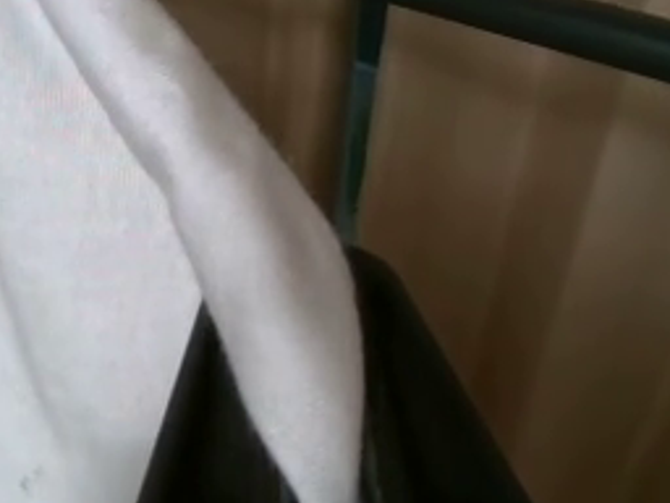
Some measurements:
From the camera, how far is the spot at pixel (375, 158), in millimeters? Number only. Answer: 676
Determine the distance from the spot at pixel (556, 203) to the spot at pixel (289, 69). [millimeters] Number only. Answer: 220
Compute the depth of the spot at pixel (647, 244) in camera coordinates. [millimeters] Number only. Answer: 602
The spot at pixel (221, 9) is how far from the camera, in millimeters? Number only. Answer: 645
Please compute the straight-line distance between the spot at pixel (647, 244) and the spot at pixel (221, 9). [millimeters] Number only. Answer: 350
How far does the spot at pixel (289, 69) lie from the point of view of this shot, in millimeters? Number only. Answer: 655
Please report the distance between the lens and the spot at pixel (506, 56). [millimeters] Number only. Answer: 581
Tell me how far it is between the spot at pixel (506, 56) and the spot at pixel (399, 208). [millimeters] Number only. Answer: 154
